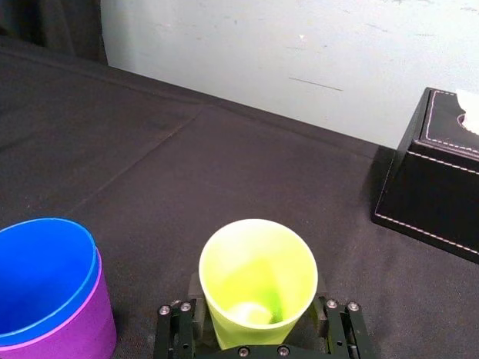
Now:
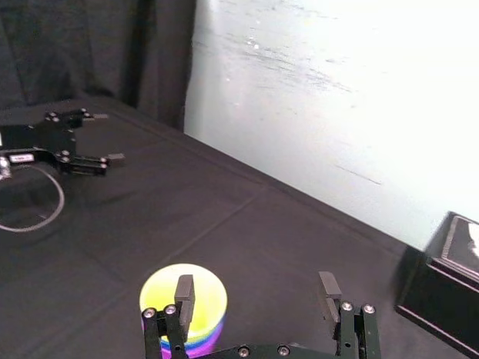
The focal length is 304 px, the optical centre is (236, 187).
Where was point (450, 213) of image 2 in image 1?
[427, 89]
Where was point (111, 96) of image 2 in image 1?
[5, 35]
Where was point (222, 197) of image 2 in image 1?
[147, 125]
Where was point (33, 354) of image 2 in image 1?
out of view
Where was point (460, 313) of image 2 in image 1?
[449, 206]
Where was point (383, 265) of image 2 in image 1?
[351, 172]
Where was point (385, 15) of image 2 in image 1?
out of view
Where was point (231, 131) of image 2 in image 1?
[168, 61]
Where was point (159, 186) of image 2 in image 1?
[63, 125]
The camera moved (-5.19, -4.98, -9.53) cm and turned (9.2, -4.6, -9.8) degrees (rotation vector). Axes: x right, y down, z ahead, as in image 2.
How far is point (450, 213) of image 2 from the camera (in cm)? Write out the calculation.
Same point in image 1: (427, 89)
Lens distortion: small
With the camera's turn undone = (427, 89) rotated by (-9.2, 4.6, 9.8) degrees = (467, 173)
Parallax in y = 173 - 213 = -40 px
Pixels from centre = 173 - 187 = -14 px
Depth = (focal length · move down - pixels from centre · move ahead) / parallax = (304 · (-4.98) - (-14) · (-9.53)) / (-40) = (-1513.92 - 133.42) / (-40) = -1647.34 / (-40) = 41.2 cm
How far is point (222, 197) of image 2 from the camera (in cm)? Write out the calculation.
Same point in image 1: (147, 125)
Lens distortion: small
With the camera's turn undone = (147, 125) rotated by (-9.2, 4.6, 9.8) degrees = (182, 164)
Parallax in x = 182 - 222 = -40 px
Pixels from centre = 182 - 236 = -54 px
Depth = (focal length · move right - pixels from centre · move ahead) / parallax = (304 · (-5.19) - (-54) · (-9.53)) / (-40) = (-1577.76 - 514.62) / (-40) = -2092.38 / (-40) = 52.3 cm
